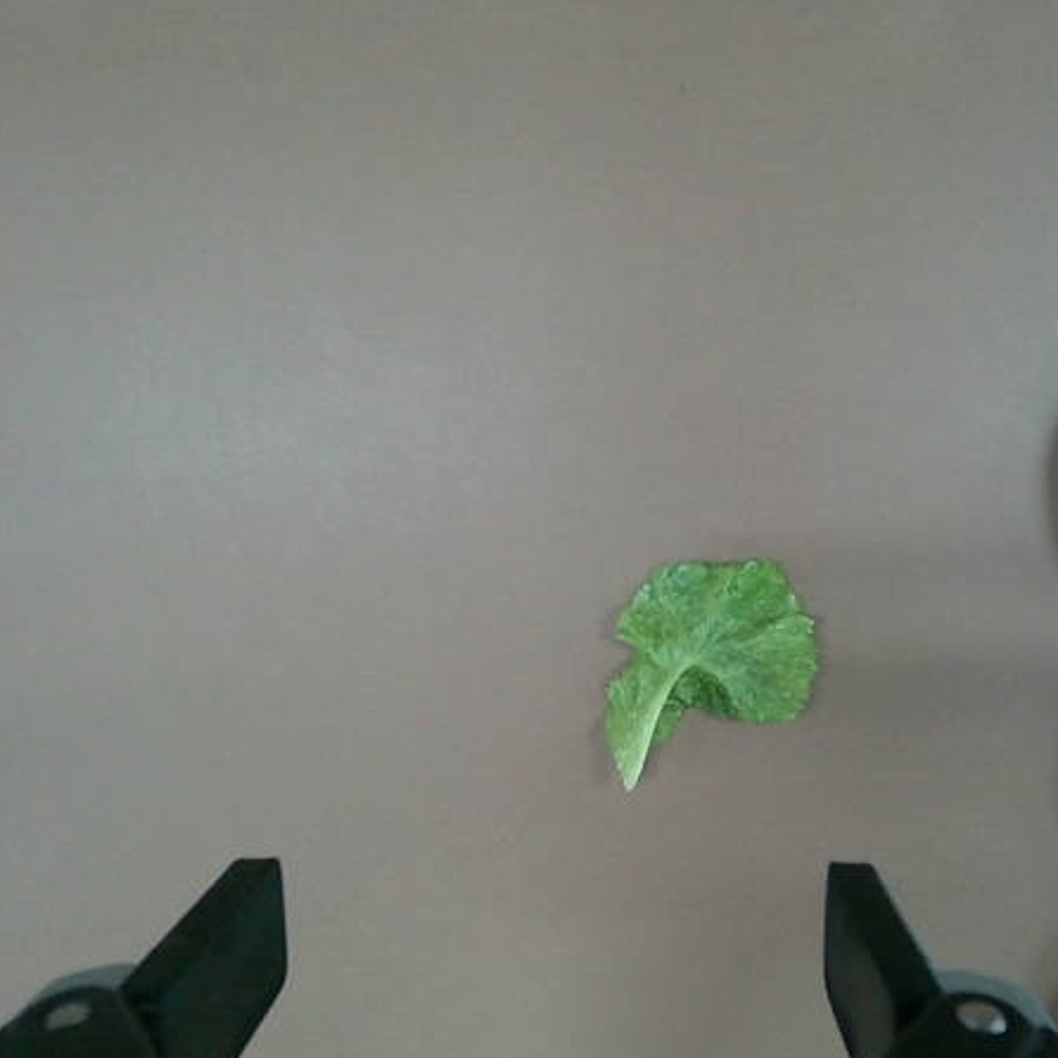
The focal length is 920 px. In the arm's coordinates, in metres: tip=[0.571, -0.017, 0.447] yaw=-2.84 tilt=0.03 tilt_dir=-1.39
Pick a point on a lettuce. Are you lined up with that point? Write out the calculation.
Lettuce: at (717, 629)
Going straight down, the gripper lands at: (596, 620)
Error right in the picture ≈ 0.079 m
Error up in the picture ≈ -0.006 m
Picture right, in the arm's axes = (cos(yaw), sin(yaw)) = (cos(-2.84), sin(-2.84)) = (-0.955, -0.297)
Picture up, in the arm's axes = (-sin(yaw), cos(yaw)) = (0.297, -0.955)
Move = error right × picture right + error up × picture up = 0.079 × (-0.955, -0.297) + (-0.006) × (0.297, -0.955) = (-0.077, -0.018) m
Goal = tip + move = (0.571, -0.017) + (-0.077, -0.018) = (0.494, -0.035) m
Distance to move = √((-0.077)² + (-0.018)²) = 0.079 m
Lined up (within 0.02 m)? 0.079 ≥ 0.02, so no
